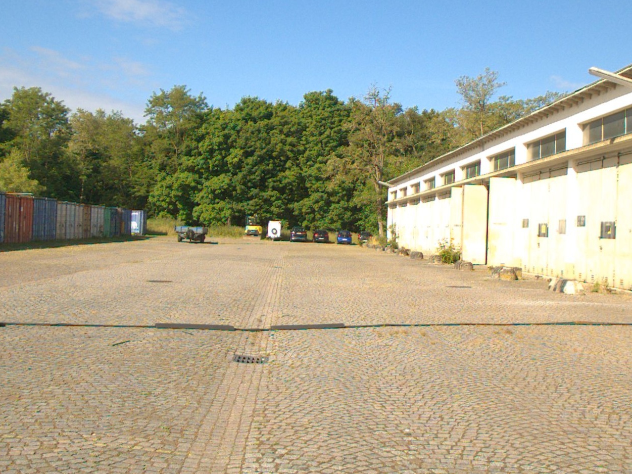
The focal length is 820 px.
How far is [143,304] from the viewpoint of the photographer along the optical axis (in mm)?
15766

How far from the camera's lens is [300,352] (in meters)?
10.8

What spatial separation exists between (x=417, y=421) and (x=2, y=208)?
39.2 meters

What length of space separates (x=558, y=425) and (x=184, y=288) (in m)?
14.6

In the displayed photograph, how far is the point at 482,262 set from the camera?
38019 mm

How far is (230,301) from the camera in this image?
17392mm

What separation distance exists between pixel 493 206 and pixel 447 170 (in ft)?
47.5

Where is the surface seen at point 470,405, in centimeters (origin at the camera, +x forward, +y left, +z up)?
(739, -139, -145)

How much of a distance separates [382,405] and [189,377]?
2267 millimetres

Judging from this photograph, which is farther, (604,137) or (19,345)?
(604,137)

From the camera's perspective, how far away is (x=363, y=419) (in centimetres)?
687

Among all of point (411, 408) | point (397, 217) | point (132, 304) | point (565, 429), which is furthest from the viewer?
point (397, 217)

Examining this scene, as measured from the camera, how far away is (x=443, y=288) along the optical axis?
21.6m

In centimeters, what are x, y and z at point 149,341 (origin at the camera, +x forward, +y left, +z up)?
(1098, 224, -135)

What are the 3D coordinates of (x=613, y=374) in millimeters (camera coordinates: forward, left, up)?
(8947, -3249, -1432)

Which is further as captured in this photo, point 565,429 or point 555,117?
point 555,117

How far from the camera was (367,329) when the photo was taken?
518 inches

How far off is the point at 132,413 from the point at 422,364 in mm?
3975

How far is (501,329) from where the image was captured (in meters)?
13.0

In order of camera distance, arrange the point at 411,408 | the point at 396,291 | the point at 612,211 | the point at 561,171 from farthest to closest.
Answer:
1. the point at 561,171
2. the point at 612,211
3. the point at 396,291
4. the point at 411,408

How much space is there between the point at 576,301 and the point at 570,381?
10.1m

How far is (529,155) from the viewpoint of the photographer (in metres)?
32.0

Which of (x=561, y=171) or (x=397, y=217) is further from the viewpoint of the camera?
(x=397, y=217)
